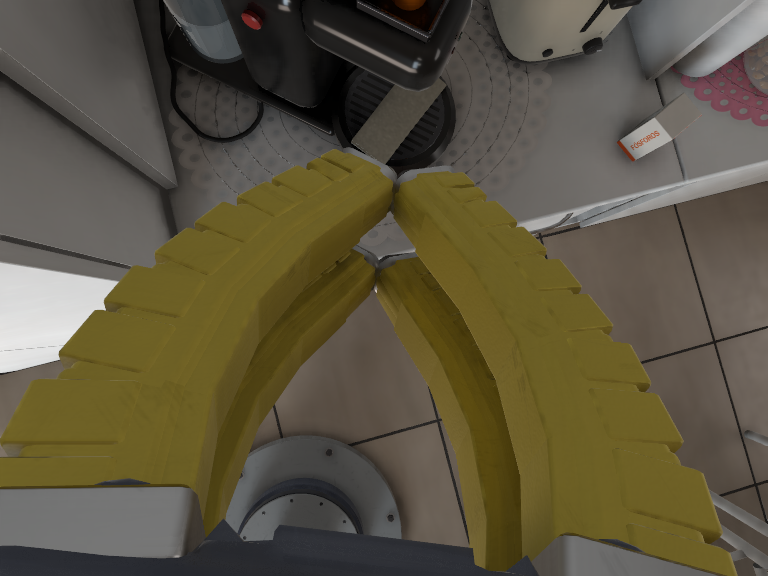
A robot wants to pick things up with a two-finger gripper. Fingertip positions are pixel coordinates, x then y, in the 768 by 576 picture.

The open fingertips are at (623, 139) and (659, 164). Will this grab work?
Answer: No

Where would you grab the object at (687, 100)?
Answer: [[646, 108], [675, 143]]

